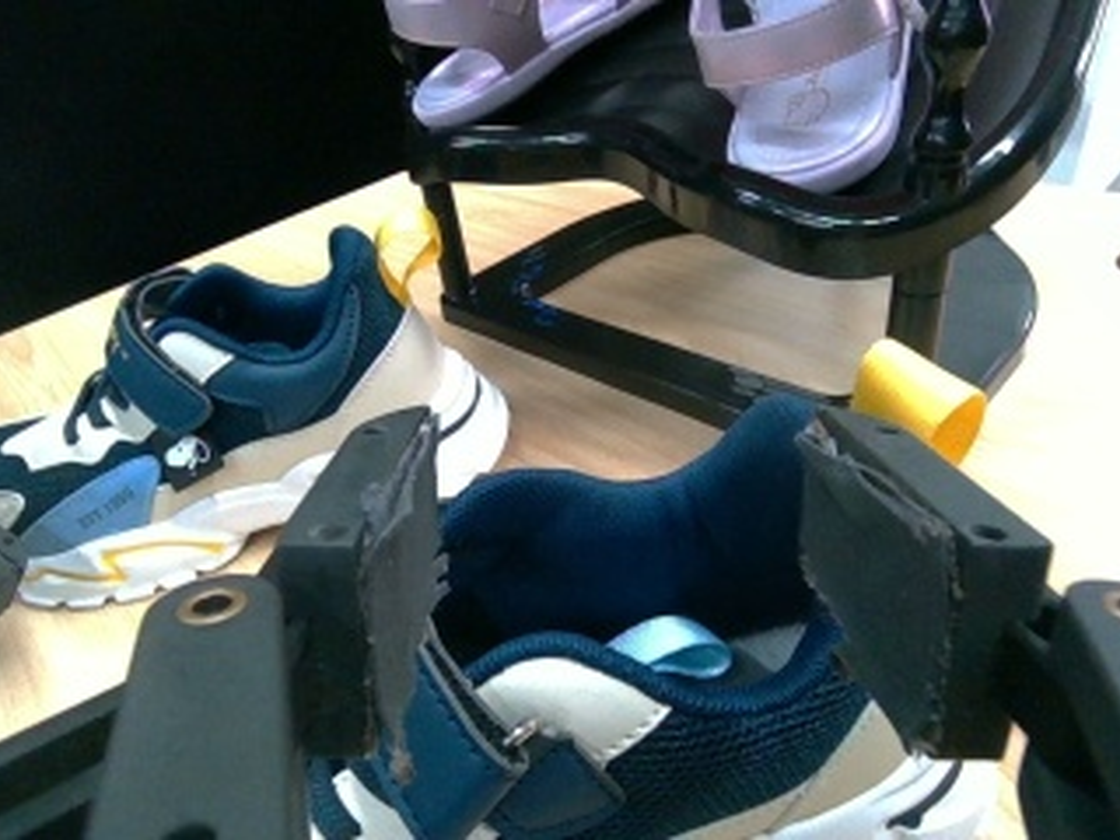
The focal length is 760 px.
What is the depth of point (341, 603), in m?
0.07
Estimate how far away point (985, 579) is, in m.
0.07
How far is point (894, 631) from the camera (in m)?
0.08
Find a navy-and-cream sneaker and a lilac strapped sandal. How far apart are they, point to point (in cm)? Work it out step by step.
Navy-and-cream sneaker: at (131, 481), depth ≈ 26.7 cm
Lilac strapped sandal: at (806, 68), depth ≈ 21.2 cm
Offset in the image plane ≈ 25.1 cm
Depth offset = 26.7 - 21.2 = 5.5 cm
Total distance = √(offset in the image plane² + depth offset²) = √(25.1² + 5.5²) = 25.7 cm
